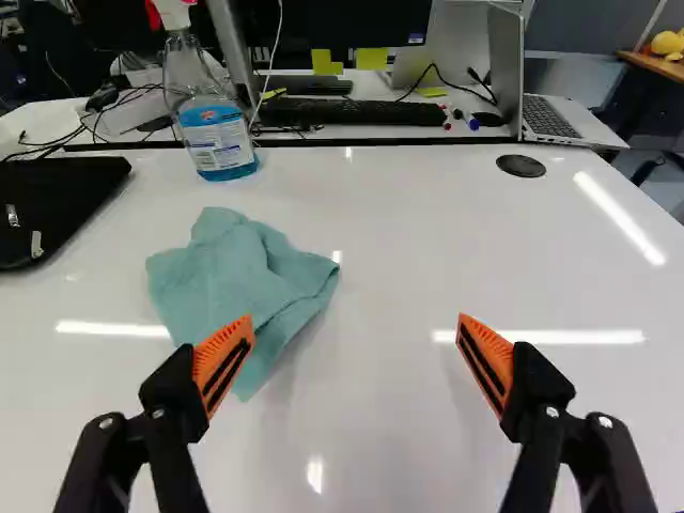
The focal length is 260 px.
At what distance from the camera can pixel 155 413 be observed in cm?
10.2

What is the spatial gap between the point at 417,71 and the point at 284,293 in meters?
0.799

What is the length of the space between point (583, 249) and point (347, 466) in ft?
1.302

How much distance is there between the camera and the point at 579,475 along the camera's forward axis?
0.102 metres

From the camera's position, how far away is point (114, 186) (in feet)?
1.373

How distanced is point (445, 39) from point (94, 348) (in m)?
0.954

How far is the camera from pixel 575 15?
4.274ft

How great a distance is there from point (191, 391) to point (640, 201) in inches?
26.19

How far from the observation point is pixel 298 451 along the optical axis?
197 mm

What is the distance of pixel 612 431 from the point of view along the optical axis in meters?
0.096

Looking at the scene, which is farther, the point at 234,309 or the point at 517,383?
the point at 234,309

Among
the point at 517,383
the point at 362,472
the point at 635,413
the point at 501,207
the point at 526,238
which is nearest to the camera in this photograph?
the point at 517,383

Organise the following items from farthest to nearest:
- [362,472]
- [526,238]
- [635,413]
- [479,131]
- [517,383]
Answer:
[479,131]
[526,238]
[635,413]
[362,472]
[517,383]

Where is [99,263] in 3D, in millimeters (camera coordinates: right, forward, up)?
(-316, 316, 4)

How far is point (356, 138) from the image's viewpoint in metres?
0.580

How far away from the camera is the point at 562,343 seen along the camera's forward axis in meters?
0.259

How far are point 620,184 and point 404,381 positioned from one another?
56.0cm

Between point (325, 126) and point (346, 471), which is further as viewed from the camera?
point (325, 126)

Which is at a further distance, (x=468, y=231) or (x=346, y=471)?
(x=468, y=231)

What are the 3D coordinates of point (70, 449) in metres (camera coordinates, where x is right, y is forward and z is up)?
(-0.219, 0.189, -0.143)

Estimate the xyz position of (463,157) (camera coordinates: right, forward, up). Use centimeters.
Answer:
(22.9, 52.3, 22.3)

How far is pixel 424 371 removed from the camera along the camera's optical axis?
0.240m

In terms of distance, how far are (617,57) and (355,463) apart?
2429 millimetres
